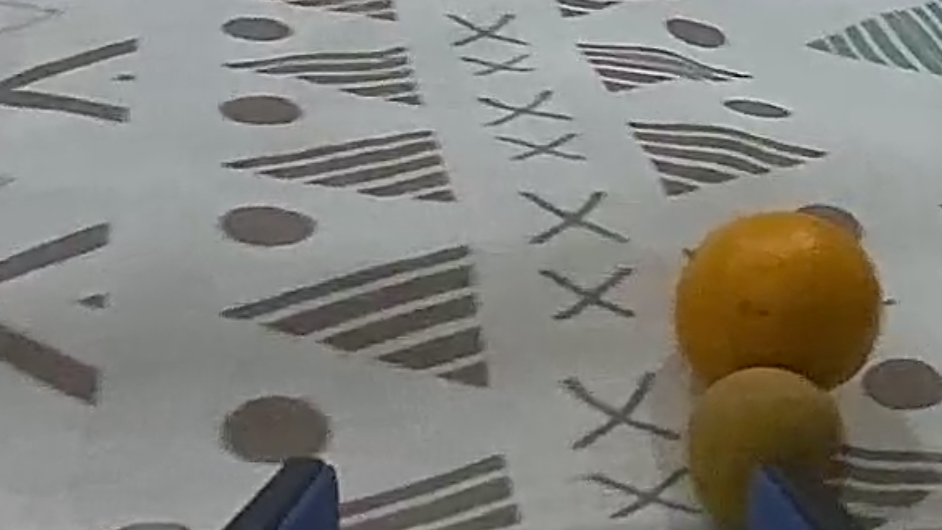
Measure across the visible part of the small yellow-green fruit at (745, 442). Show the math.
Real size ≈ 2.7 cm
Edge pixels: (691, 483), (819, 389)
Size in pixels = √((819 − 691)² + (483 − 389)²) = 159 px
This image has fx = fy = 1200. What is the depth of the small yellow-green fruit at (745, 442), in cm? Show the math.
Depth = focal length × real size / size in pixels = 1200 × 2.7 / 159 = 20.4 cm
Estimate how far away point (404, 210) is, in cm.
24.9
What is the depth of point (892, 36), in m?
0.369
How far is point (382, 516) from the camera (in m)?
0.193
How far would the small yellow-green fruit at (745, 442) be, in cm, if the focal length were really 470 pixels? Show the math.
Depth = focal length × real size / size in pixels = 470 × 2.7 / 159 = 8.0 cm
